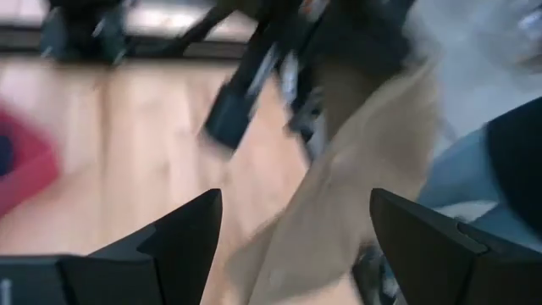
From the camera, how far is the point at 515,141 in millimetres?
653

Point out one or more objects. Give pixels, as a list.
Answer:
- held tan hat (340, 211)

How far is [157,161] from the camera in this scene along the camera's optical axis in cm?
42.8

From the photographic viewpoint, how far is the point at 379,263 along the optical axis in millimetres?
400

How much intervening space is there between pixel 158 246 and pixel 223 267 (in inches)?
13.33

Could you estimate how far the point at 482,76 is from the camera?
2727 millimetres

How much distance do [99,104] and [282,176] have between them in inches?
12.96

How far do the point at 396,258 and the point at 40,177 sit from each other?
1.396 ft

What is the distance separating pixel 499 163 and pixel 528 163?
6.3 centimetres

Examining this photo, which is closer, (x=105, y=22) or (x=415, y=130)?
(x=415, y=130)

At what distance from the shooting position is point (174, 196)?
1.333 feet

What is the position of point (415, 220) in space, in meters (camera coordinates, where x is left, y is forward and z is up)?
(-0.041, 0.078, -0.019)

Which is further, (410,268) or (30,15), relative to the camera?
(30,15)

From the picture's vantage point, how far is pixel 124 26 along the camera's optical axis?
0.53 m

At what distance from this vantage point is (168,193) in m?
0.41

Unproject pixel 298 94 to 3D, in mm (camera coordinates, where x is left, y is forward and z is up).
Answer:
(-56, 607, 134)

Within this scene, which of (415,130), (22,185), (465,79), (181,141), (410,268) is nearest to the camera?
(410,268)

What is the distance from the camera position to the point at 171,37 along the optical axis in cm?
55.4
